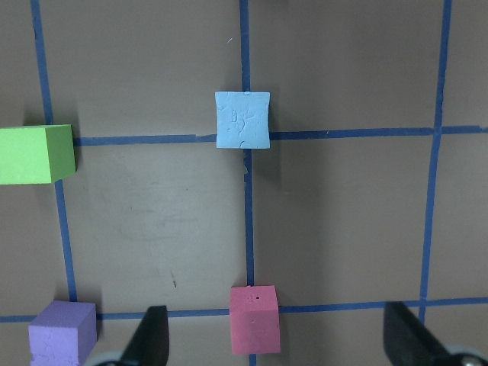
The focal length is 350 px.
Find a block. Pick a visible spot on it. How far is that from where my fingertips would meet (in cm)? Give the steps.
Where the fingertips would meet: pixel (273, 311), depth: about 16.0 cm
Block: pixel (241, 110), depth: about 37.3 cm
Forward = object depth - fingertip depth = 37.3 - 16.0 = 21.3 cm
Right of the fingertips: about -1.7 cm
Down from the fingertips: about -13.5 cm
Total distance = sqrt(forward^2 + right^2 + down^2) = sqrt(21.3^2 + (-1.7)^2 + (-13.5)^2) = 25.3 cm
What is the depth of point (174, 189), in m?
0.451
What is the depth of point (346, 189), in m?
0.456
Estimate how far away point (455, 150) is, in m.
0.449
